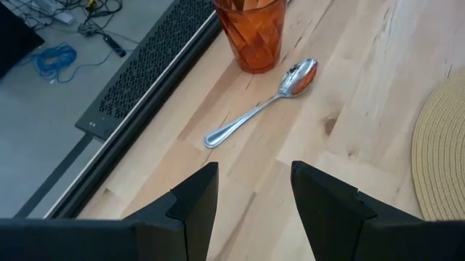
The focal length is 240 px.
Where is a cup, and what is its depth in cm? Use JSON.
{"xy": [250, 32], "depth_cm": 28.0}
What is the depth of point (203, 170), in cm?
9.4
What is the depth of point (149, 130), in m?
0.337
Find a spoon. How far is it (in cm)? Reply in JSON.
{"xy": [262, 109], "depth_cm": 32.0}
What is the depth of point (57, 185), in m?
1.251
